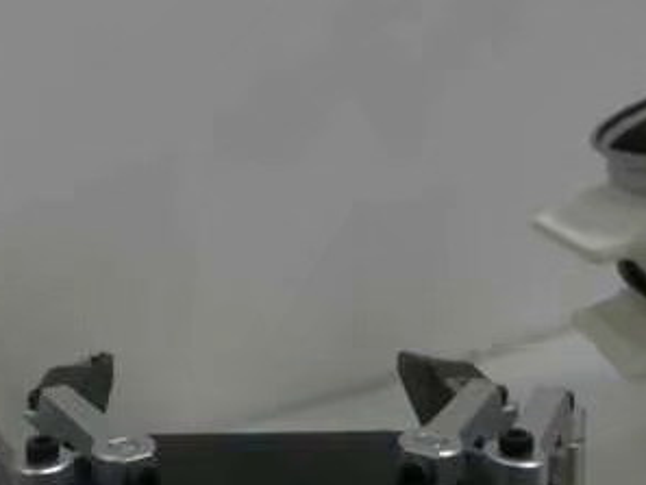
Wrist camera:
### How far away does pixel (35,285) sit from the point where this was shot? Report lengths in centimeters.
71.0 cm

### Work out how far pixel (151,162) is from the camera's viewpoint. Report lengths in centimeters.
68.3 cm

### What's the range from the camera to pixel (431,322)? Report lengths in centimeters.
72.0 cm

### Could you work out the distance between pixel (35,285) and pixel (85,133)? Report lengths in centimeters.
16.9 cm

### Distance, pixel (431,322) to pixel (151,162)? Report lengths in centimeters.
31.4 cm

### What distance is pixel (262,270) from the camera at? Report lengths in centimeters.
70.7 cm

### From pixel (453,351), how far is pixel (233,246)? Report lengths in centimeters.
23.6 cm

